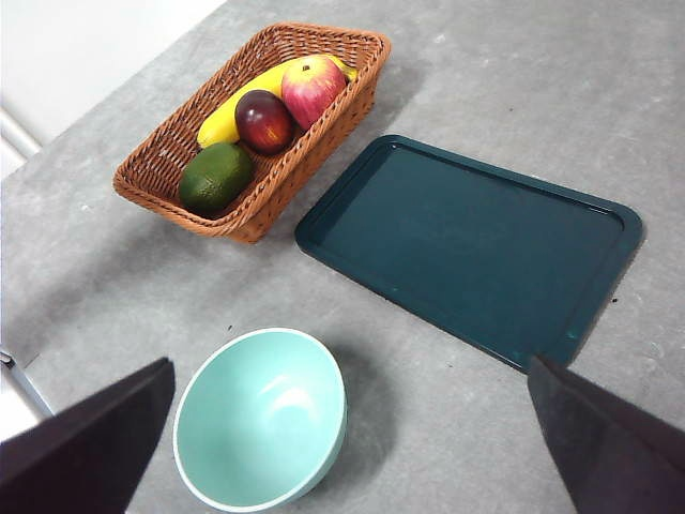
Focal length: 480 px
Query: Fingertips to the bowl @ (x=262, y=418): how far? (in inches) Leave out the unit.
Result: 10.8
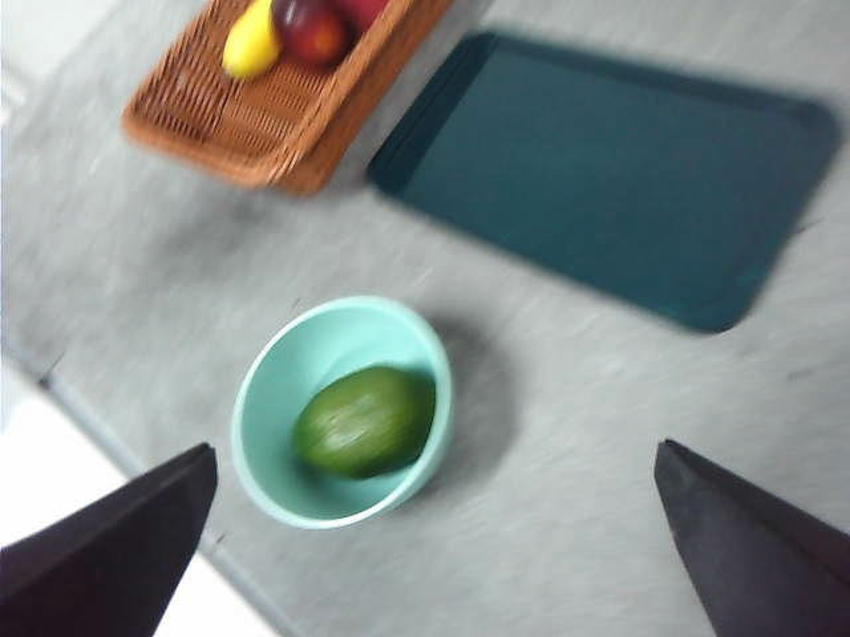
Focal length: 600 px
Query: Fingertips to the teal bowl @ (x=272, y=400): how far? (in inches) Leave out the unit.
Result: 9.0
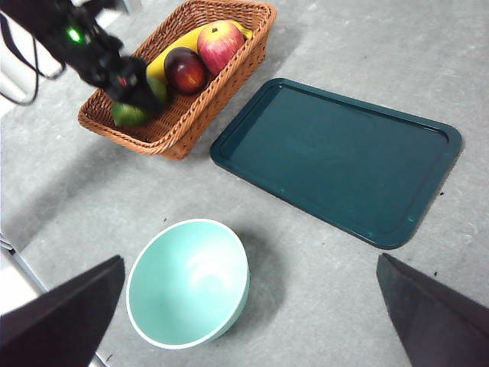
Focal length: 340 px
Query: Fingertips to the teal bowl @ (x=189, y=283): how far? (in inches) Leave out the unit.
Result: 10.6
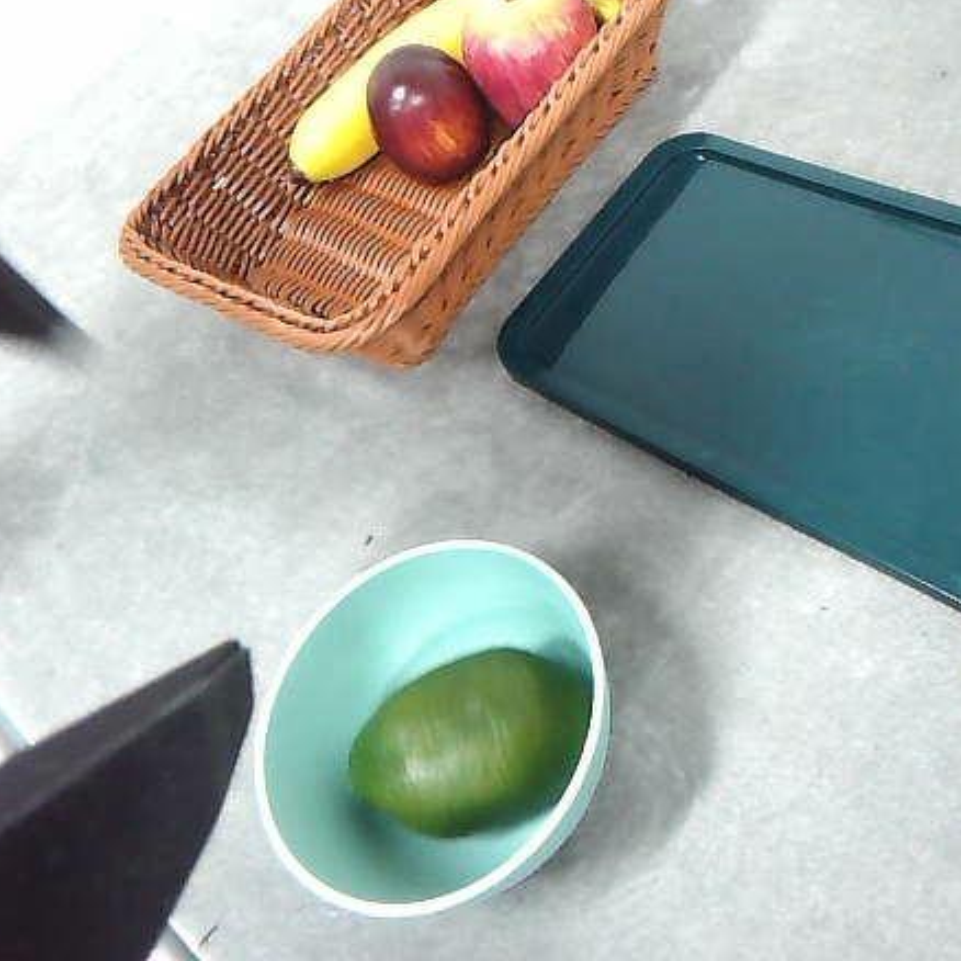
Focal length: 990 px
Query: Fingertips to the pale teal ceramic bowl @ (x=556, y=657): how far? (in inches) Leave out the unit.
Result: 9.3
